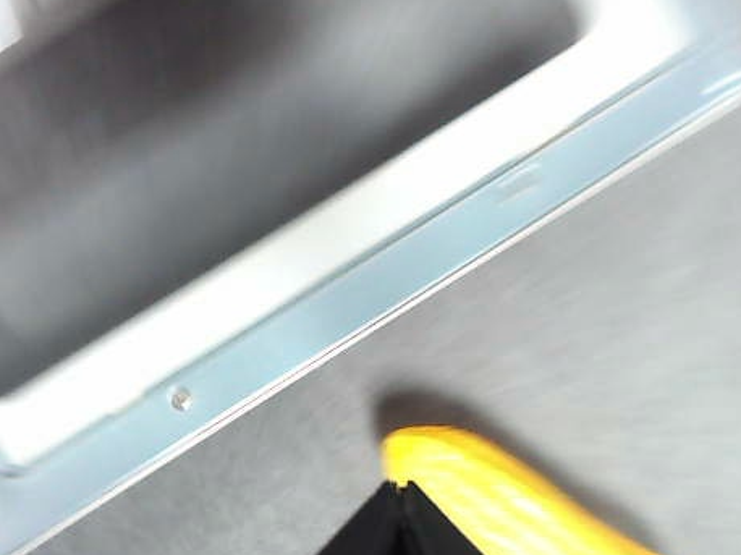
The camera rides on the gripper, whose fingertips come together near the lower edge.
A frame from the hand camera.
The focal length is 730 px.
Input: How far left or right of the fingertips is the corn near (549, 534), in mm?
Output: 49 right
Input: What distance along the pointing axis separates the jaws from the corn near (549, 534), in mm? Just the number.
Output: 103
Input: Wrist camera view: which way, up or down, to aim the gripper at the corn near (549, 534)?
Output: down
